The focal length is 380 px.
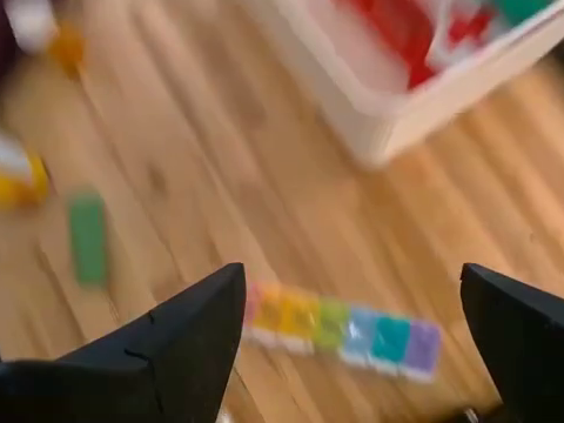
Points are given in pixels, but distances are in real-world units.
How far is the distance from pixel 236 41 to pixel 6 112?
0.999ft

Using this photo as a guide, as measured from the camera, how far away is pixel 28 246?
0.486 m

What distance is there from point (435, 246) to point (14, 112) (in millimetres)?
541

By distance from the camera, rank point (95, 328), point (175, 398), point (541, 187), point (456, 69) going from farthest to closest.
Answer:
point (95, 328) → point (541, 187) → point (456, 69) → point (175, 398)

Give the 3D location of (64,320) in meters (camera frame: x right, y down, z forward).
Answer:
(-0.247, 0.124, 0.464)

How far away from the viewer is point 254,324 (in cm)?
42.8

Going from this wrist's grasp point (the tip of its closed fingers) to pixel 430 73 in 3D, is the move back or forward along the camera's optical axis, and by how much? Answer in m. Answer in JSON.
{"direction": "forward", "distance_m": 0.252}

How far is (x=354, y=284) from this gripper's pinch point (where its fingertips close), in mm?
320

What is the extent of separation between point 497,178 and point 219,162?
0.321m

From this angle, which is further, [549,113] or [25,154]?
[25,154]

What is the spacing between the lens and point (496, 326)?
0.083m

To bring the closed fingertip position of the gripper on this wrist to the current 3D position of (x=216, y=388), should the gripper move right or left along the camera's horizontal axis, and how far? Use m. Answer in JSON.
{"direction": "left", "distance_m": 0.037}

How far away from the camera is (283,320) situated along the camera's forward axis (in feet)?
1.386

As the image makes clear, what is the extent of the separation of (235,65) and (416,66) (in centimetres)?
22.3

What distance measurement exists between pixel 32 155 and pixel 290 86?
0.317 meters

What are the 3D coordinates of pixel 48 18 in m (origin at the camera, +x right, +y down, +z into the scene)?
(-0.257, -0.215, 0.451)

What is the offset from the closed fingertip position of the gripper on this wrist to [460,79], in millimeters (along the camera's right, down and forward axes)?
(92, -104, 127)

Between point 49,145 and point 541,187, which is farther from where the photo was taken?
point 49,145

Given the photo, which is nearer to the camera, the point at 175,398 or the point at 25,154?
the point at 175,398

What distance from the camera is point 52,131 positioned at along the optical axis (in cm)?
50.4

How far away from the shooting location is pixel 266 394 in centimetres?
41.6

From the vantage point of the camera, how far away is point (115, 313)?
456 mm

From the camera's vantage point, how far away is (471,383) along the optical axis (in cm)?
38.2

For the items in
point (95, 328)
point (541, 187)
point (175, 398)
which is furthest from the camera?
point (95, 328)

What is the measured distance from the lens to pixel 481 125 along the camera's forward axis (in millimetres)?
414

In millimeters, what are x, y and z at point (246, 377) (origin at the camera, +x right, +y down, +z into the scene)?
(-38, 181, 422)

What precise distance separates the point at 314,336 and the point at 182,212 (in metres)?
0.207
